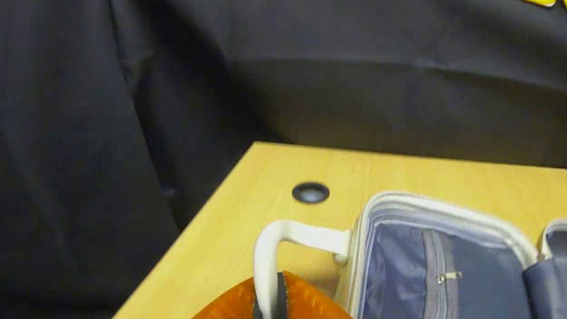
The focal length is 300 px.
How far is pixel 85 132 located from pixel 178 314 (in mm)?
357

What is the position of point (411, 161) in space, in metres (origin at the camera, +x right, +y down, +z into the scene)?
(0.215, 0.004, 0.451)

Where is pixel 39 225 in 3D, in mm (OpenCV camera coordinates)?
(-443, 140, 368)

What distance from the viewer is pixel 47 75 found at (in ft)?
1.016

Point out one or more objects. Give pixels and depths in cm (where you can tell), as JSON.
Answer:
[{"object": "wooden table", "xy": [240, 216], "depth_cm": 34.6}, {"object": "suitcase", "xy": [466, 288]}]

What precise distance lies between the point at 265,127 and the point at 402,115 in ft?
0.776

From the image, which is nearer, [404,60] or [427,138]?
[404,60]

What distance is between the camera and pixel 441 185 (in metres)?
0.390

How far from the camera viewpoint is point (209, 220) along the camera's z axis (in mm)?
338

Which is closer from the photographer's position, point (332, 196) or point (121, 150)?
point (332, 196)

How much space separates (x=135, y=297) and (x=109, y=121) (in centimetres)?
32.9

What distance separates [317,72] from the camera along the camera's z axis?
42.5cm

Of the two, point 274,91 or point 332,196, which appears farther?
point 274,91

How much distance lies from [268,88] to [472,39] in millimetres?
344

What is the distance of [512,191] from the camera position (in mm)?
359

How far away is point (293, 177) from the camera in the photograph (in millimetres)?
421

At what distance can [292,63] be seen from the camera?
16.79 inches

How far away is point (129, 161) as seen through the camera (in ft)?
1.513
